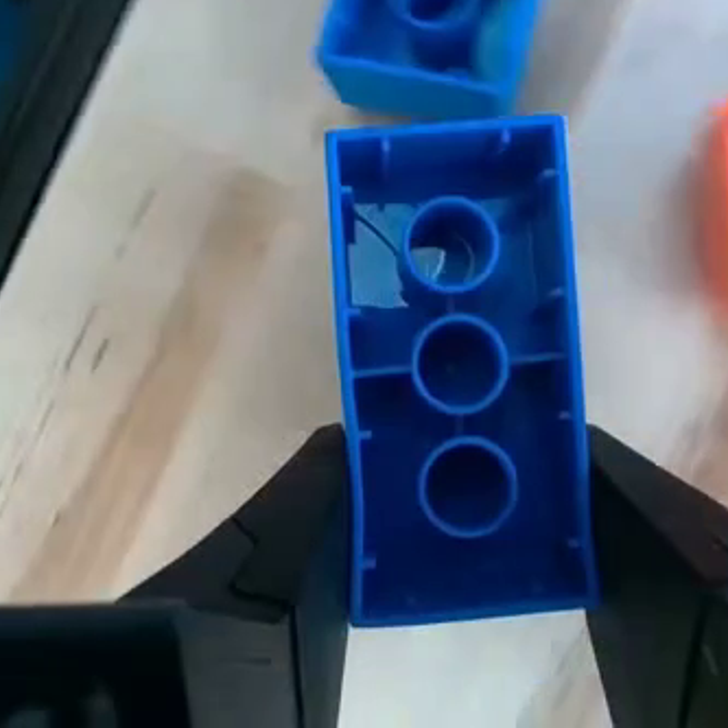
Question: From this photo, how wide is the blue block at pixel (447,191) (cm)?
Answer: Approx. 3.0 centimeters.

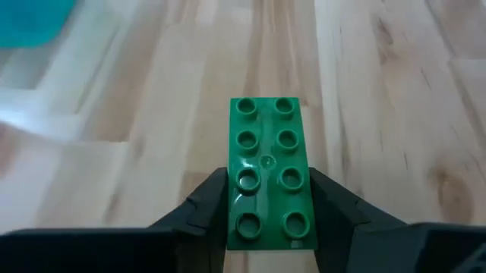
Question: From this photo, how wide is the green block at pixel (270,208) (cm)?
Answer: Approx. 2.9 centimeters.

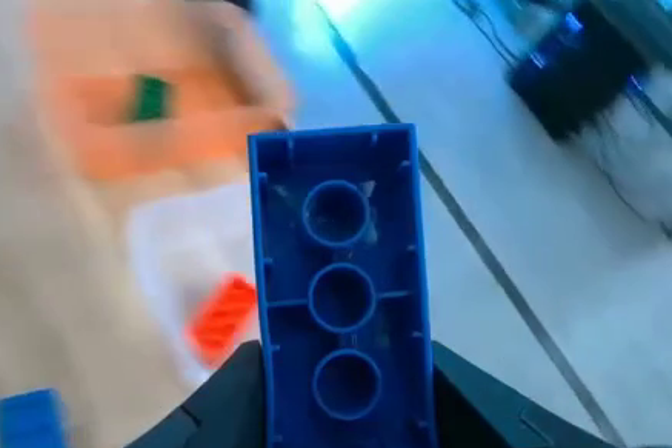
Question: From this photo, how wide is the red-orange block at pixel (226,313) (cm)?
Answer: Approx. 3.4 centimeters.

